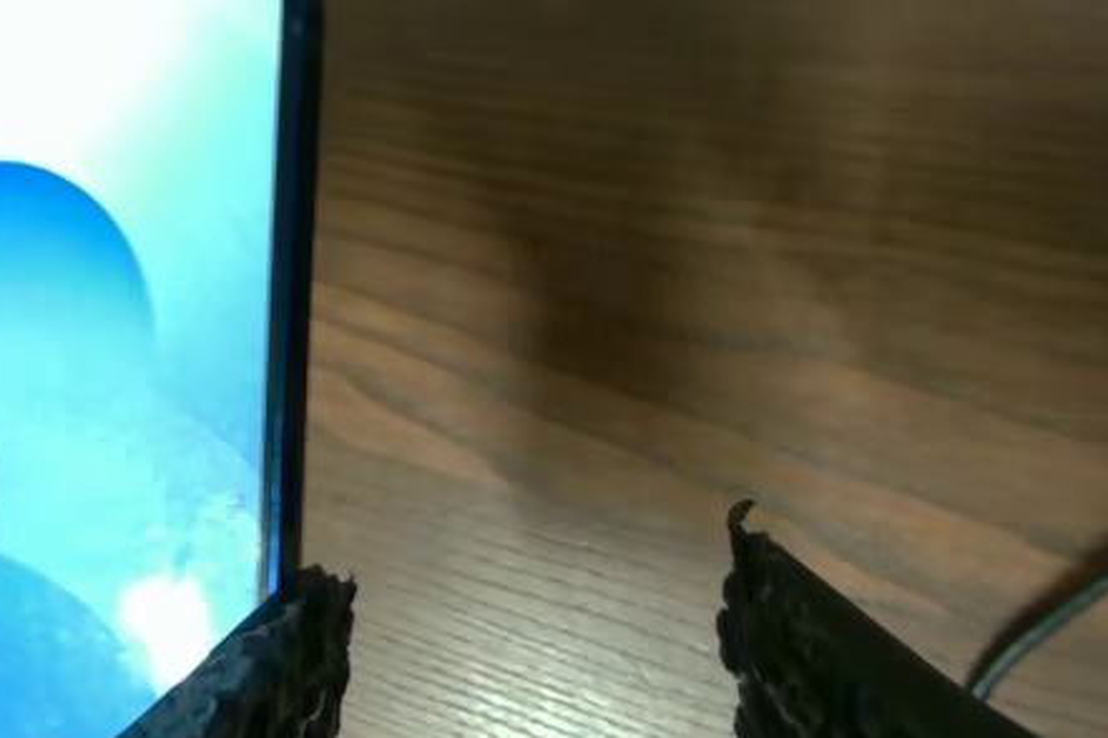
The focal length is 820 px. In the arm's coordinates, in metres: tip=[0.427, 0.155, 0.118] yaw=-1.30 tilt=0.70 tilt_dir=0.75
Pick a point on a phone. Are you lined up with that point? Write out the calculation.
Phone: pixel (36, 131)
Where the gripper would land if lowered vertically: (678, 545)
Gap right in the picture ≈ -0.053 m
Gap up in the picture ≈ 0.059 m
Picture right, in the arm's axes = (cos(yaw), sin(yaw)) = (cos(-1.30), sin(-1.30)) = (0.267, -0.964)
Picture up, in the arm's axes = (-sin(yaw), cos(yaw)) = (0.964, 0.267)
Move = gap right * picture right + gap up * picture up = -0.053 * (0.267, -0.964) + 0.059 * (0.964, 0.267) = (0.043, 0.067) m
Goal = tip + move = (0.427, 0.155) + (0.043, 0.067) = (0.470, 0.222) m
Length of the move = sqrt(0.043^2 + 0.067^2) = 0.080 m
Lined up (within 0.02 m)? 0.080 >= 0.02, so no
